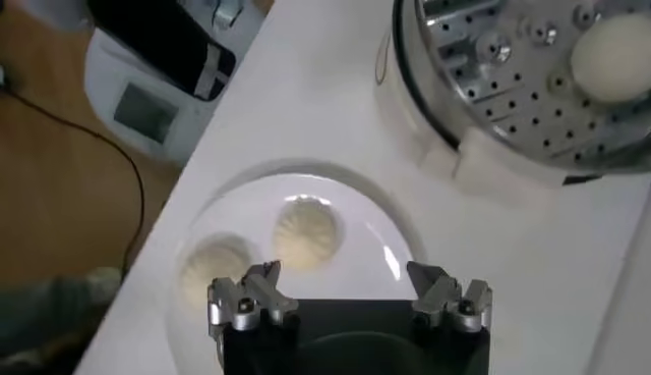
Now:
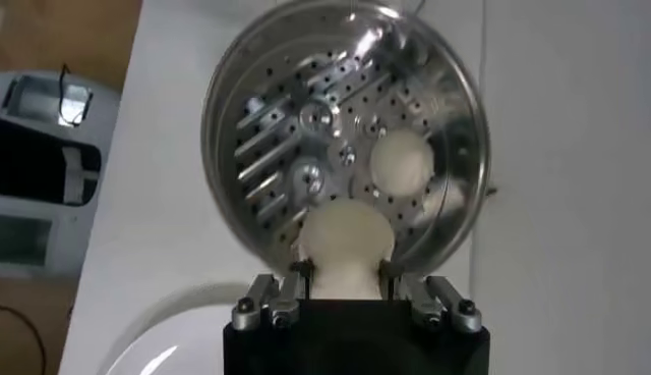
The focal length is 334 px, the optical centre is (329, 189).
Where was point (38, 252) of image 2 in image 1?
[160, 132]
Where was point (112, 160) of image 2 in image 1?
[273, 15]
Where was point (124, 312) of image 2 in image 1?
[241, 161]
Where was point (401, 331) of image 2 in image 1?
on the gripper
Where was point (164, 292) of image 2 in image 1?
[282, 156]
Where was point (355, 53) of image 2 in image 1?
out of view
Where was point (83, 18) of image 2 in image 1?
out of view
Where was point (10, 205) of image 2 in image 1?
[154, 83]
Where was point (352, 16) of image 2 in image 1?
out of view
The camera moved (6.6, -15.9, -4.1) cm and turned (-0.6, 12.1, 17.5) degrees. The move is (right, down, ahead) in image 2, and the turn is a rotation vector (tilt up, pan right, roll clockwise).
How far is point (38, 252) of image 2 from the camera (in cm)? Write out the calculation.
In image 1: (160, 132)
Lens distortion: small
With the camera's turn undone = (160, 132) rotated by (0.6, -12.1, -17.5) degrees = (48, 193)
Parallax in y = 193 − 252 = -59 px
Pixels from centre = 193 − 189 = 4 px
Depth = (focal length × move down − pixels from centre × move ahead) ÷ parallax = (334 × (-15.9) − 4 × (-4.1)) ÷ (-59) = (-5310.6 − (-16.4)) ÷ (-59) = -5294.2 ÷ (-59) = 89.7 cm
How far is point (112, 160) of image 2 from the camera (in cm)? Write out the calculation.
In image 1: (273, 15)
Lens distortion: small
With the camera's turn undone = (273, 15) rotated by (0.6, -12.1, -17.5) degrees = (141, 35)
Parallax in y = 35 − 160 = -125 px
Pixels from centre = 35 − 189 = -154 px
Depth = (focal length × move down − pixels from centre × move ahead) ÷ parallax = (334 × (-15.9) − (-154) × (-4.1)) ÷ (-125) = (-5310.6 − 631.4) ÷ (-125) = -5942 ÷ (-125) = 47.5 cm
